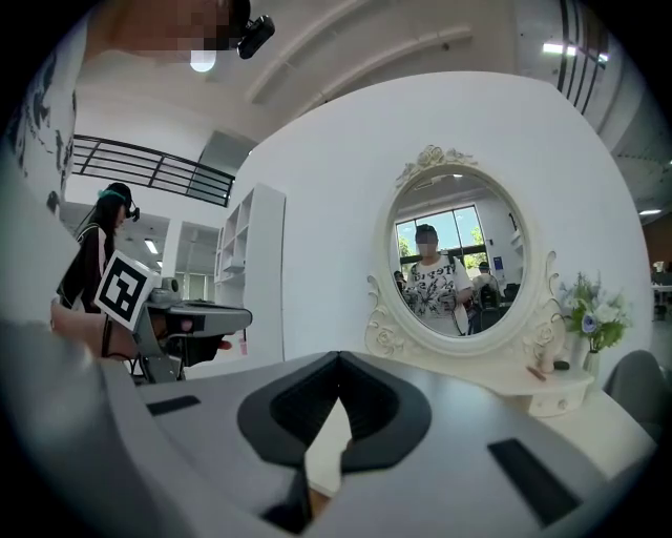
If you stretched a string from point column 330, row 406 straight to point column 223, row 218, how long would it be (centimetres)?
roughly 355.1 cm
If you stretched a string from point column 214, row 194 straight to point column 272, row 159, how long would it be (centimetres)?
roughly 219.3 cm
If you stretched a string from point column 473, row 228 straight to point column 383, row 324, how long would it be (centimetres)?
roughly 44.4 cm
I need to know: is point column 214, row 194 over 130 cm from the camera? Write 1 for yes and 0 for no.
1
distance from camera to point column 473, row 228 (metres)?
The depth is 0.415 m.
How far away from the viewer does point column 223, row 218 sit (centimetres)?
Around 261.7 cm.
